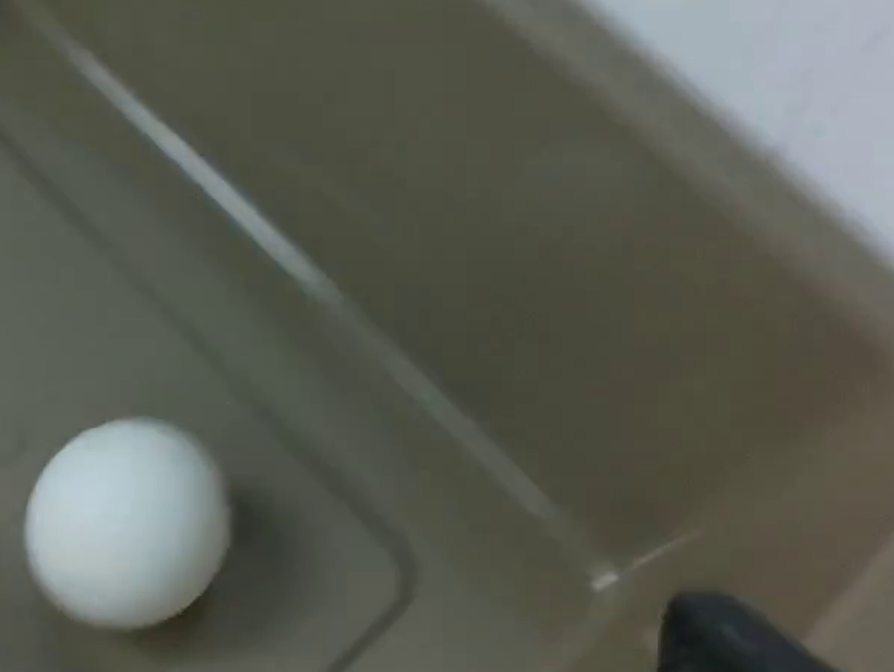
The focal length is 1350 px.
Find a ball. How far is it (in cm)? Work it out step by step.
Location: (126, 523)
Edges: (51, 602), (206, 447)
Apparent size = √((206 − 51)² + (602 − 447)²) = 219 px
True size ≈ 4.3 cm
Distance = focal length × true size / apparent size = 1350 × 4.3 / 219 = 26.5 cm
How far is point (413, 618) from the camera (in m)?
0.296
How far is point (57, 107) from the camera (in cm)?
35.1
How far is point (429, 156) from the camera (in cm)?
29.2
